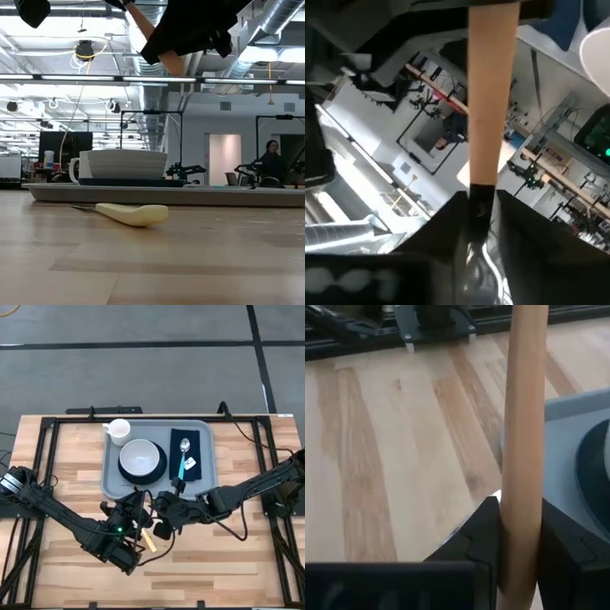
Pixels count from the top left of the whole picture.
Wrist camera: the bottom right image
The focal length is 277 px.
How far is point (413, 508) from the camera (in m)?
0.29
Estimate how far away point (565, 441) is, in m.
0.36
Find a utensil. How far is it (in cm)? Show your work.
Pixel: (525, 406)
Edges: (502, 456), (543, 458)
Apparent size = √((543 - 502)² + (458 - 456)²) = 41 px
Physical size ≈ 1.2 cm
Depth = focal length × physical size / apparent size = 277 × 1.2 / 41 = 8.1 cm
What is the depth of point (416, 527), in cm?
28.3
